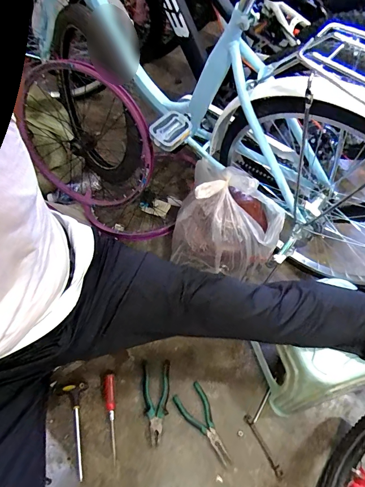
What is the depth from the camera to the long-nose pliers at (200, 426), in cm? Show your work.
Edges: (195, 381), (226, 467)
Real span across the line of sight ≈ 22.6 cm
Span in pixels = √((226 - 195)² + (467 - 381)²) = 91 px
Focal length ≈ 320 px
Distance = focal length · real span / span in pixels = 320 · 22.6 / 91 = 79.5 cm
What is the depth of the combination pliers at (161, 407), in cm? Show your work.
Edges: (167, 360), (152, 446)
Real span across the line of sight ≈ 22.2 cm
Span in pixels = √((167 - 152)² + (446 - 360)²) = 87 px
Distance = focal length · real span / span in pixels = 320 · 22.2 / 87 = 81.7 cm
